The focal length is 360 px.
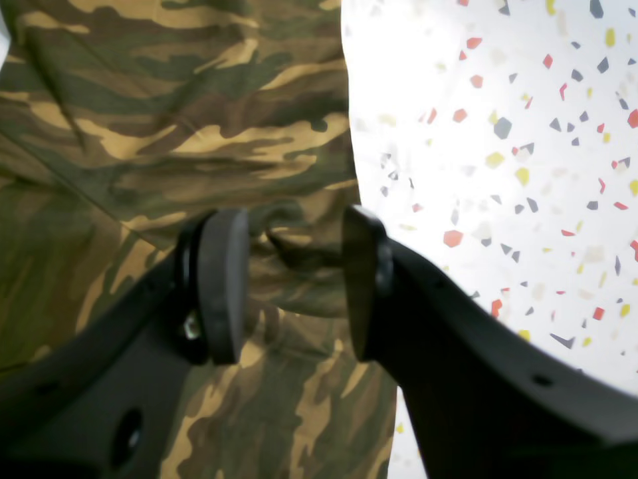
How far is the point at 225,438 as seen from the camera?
21.8 centimetres

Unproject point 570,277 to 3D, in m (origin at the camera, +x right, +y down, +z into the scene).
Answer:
(0.180, 0.027, 0.275)

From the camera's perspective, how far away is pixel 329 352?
224 mm

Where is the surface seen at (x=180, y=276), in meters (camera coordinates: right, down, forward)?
(-0.032, 0.008, 0.081)

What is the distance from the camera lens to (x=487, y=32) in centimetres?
23.7

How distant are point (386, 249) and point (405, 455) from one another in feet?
0.741

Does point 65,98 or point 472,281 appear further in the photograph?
point 472,281

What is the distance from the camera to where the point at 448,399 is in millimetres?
69

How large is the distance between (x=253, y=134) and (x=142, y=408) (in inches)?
6.46

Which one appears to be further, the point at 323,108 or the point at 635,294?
the point at 635,294

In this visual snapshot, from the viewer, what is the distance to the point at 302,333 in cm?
21.8

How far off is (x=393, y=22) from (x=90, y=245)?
0.216m

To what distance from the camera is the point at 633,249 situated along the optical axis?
0.288m

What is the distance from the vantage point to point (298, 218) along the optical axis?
0.211 metres

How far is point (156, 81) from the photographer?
18.7 centimetres

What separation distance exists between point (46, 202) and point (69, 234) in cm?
1.9

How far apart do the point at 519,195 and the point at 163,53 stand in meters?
0.237

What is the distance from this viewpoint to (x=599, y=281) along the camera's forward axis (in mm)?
283

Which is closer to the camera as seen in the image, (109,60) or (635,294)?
(109,60)

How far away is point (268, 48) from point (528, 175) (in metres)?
0.188

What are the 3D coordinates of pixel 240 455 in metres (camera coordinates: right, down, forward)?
(-0.049, 0.134, 0.223)
